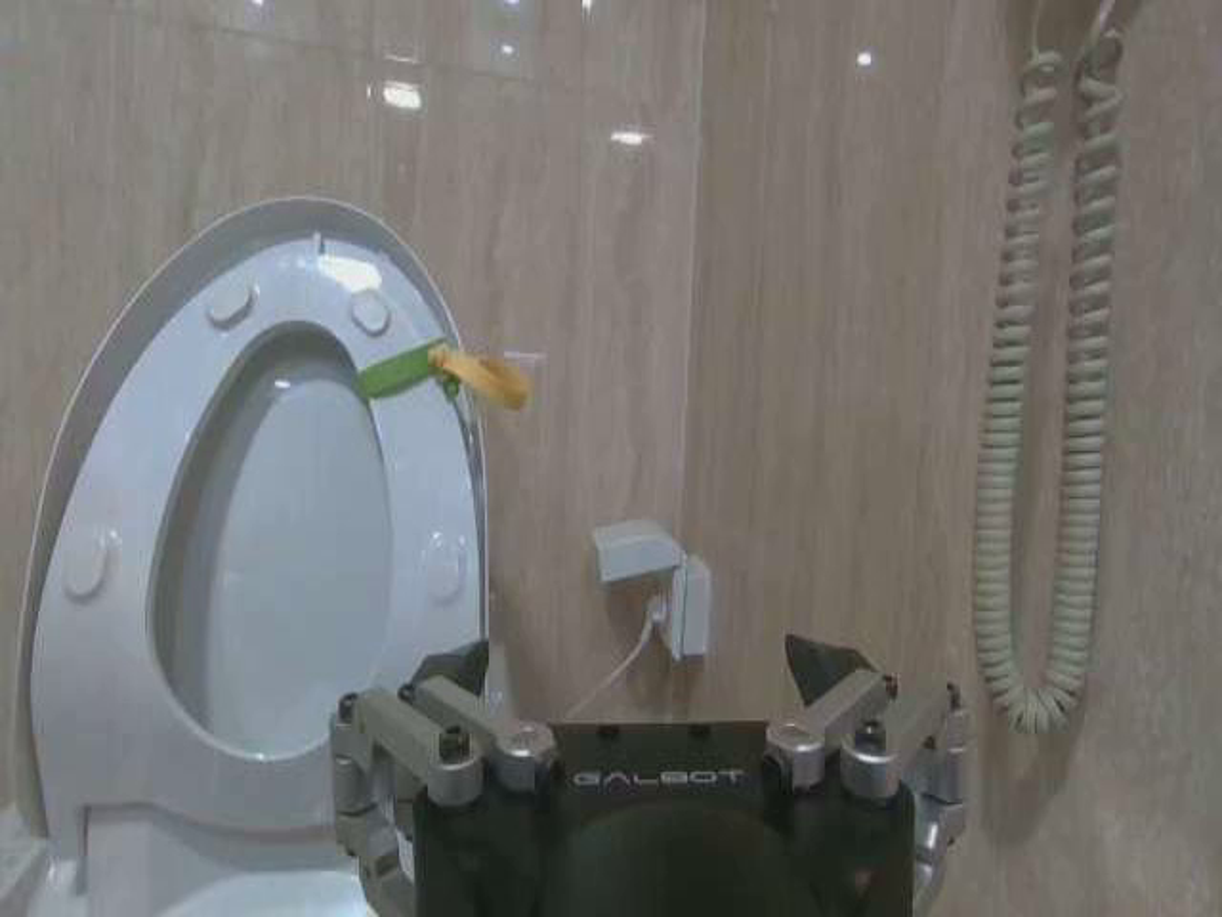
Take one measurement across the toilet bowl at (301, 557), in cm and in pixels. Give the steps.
Actual size ≈ 38.1 cm
Endpoints: (33, 557), (484, 557)
Size in the image = 484 − 33 = 451 px
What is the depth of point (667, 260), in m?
0.967
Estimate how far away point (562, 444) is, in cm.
94.4
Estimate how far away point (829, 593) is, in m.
0.557
